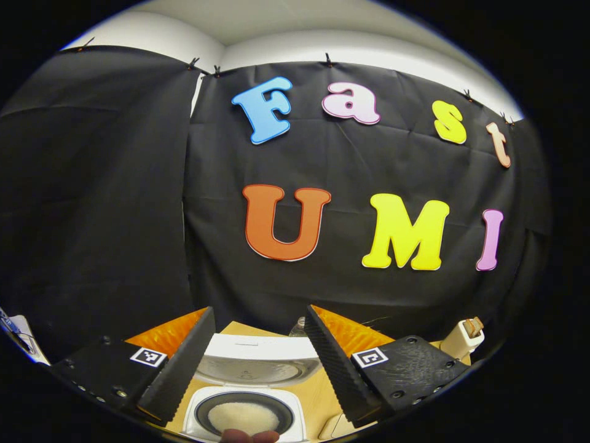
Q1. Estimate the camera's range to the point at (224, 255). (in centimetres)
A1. 70.3

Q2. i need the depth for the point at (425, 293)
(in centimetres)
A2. 61.4

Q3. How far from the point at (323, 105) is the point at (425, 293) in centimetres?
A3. 90.6

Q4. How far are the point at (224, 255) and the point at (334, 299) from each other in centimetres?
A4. 45.6

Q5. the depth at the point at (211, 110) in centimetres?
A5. 66.5

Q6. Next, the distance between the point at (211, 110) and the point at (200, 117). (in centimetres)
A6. 6.1

